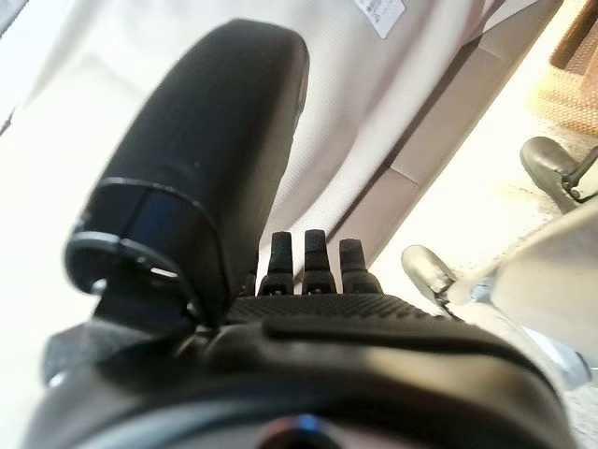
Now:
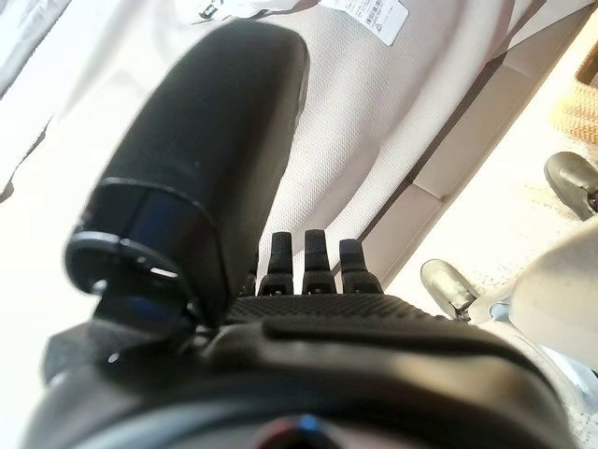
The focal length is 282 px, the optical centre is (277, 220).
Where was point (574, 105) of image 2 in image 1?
[548, 89]
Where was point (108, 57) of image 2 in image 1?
[77, 39]
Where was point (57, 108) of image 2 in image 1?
[24, 93]
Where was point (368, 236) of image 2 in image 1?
[346, 221]
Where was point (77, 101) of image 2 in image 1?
[44, 86]
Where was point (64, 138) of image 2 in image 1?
[32, 125]
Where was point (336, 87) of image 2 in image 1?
[311, 68]
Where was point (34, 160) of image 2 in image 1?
[1, 148]
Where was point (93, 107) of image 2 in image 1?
[62, 92]
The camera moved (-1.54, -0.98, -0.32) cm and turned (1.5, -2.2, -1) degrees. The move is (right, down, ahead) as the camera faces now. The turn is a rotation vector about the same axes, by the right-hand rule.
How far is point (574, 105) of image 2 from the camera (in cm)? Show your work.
Match in image 1: (548, 89)
Lens distortion: small
Without the rotation = (548, 89) rotated by (-1.5, 2.2, 1) degrees = (569, 98)
Shift in y = 98 - 105 = -7 px, too small to triangulate
Depth by eye ≈ 52.5 cm
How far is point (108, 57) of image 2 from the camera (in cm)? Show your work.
Match in image 1: (77, 39)
Lens distortion: small
Without the rotation = (77, 39) rotated by (-1.5, 2.2, 1) degrees = (99, 50)
Shift in x = 99 - 108 = -9 px, too small to triangulate
Depth by eye ≈ 46.7 cm
